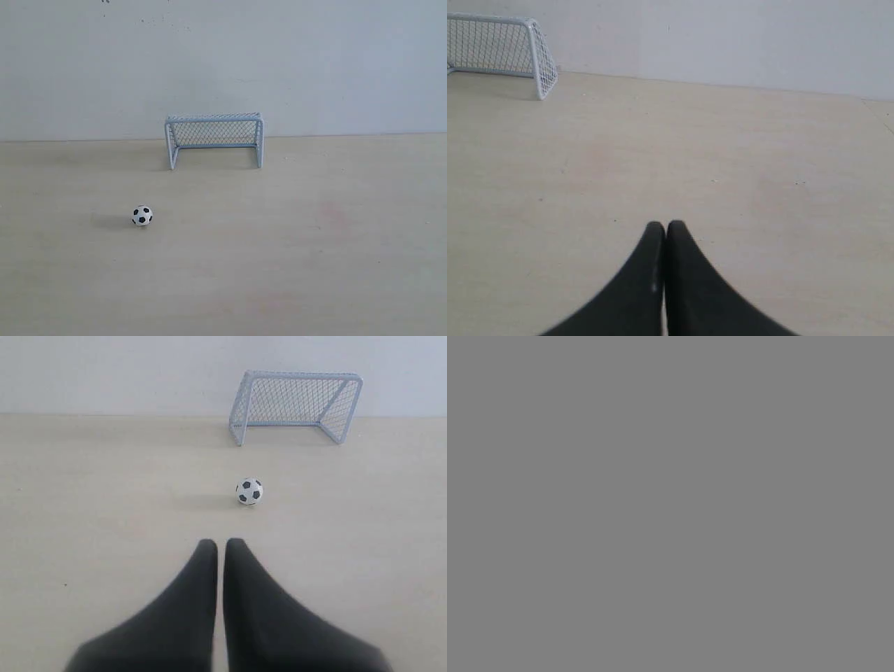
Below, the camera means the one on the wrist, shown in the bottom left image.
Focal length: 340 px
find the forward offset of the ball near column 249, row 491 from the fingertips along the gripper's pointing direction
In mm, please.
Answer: 302
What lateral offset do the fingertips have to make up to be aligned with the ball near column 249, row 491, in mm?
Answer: right by 33
